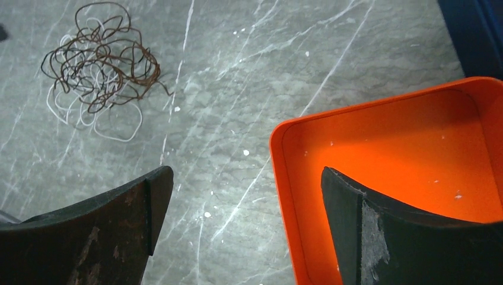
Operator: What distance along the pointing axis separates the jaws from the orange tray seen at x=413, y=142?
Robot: 7.7 centimetres
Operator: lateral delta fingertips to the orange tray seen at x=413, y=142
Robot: right by 15.7 centimetres
